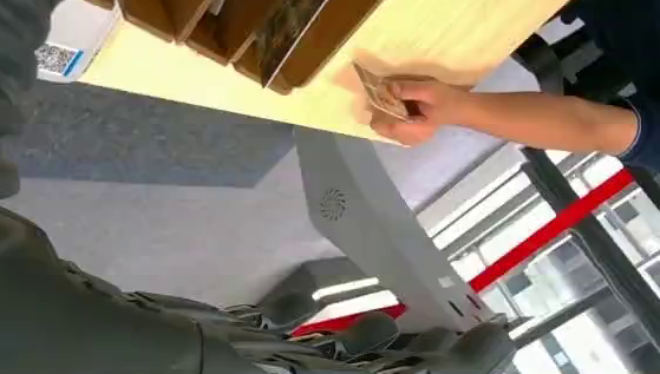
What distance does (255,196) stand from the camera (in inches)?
93.43

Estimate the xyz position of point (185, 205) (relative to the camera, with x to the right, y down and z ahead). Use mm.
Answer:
(-585, 75, 2151)

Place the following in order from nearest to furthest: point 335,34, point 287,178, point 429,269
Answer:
point 335,34 < point 429,269 < point 287,178

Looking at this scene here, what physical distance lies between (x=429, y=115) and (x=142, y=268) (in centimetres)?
212.1

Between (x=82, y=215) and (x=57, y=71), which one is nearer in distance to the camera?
(x=57, y=71)

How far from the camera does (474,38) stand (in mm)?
562

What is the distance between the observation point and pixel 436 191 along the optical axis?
3.486m

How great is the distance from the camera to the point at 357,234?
1377 mm

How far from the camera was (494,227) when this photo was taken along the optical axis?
3976 mm

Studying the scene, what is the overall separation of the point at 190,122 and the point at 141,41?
1.399 metres

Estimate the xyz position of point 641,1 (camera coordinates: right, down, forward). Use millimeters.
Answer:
(469, -279, 719)

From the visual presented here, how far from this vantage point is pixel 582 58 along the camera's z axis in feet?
3.678

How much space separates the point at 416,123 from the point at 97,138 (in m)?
1.275

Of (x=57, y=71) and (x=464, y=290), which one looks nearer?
(x=57, y=71)

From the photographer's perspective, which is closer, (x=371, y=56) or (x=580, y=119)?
(x=371, y=56)

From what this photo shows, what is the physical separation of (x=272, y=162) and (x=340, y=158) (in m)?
0.821

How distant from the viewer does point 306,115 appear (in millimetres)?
536

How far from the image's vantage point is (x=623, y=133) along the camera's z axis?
0.667 metres

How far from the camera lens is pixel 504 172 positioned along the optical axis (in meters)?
3.295

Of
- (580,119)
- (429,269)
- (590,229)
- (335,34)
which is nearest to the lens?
(335,34)

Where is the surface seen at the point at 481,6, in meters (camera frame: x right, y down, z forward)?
(0.158, -0.188, 0.513)

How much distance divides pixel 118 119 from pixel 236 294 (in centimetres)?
201.0

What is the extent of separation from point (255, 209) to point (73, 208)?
0.844 meters
